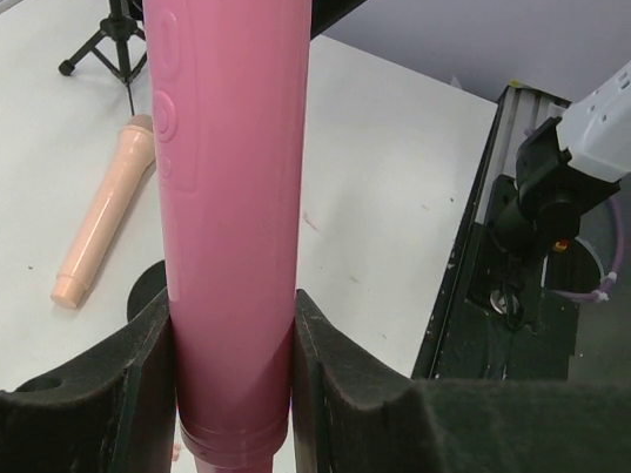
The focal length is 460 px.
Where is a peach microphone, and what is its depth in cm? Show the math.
Pixel: (133, 157)
Endpoints: (91, 204), (121, 218)
Span in the image = sqrt((121 - 91)^2 + (218 - 204)^2) = 33 px
Physical span ≈ 3.2 cm
Distance = focal length * physical span / span in the image = 460 * 3.2 / 33 = 44.6 cm
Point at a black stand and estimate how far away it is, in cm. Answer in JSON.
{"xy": [118, 26], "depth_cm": 52.2}
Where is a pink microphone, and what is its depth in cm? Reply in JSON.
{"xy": [227, 17], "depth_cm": 8.2}
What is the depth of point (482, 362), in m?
0.447
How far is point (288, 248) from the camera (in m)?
0.106
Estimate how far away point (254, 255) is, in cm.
10.0
